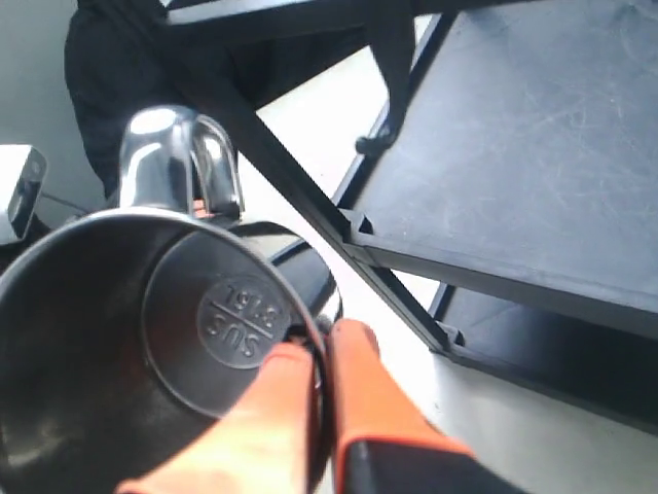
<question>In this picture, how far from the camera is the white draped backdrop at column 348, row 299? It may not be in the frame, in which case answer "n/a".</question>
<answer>n/a</answer>
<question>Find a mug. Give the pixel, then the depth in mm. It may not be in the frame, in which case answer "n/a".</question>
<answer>column 112, row 360, 147 mm</answer>
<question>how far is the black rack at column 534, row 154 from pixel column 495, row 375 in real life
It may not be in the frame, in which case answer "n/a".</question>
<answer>About 175 mm.</answer>
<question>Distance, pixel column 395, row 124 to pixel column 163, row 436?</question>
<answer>About 124 mm.</answer>
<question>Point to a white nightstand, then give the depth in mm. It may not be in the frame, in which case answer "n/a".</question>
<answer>n/a</answer>
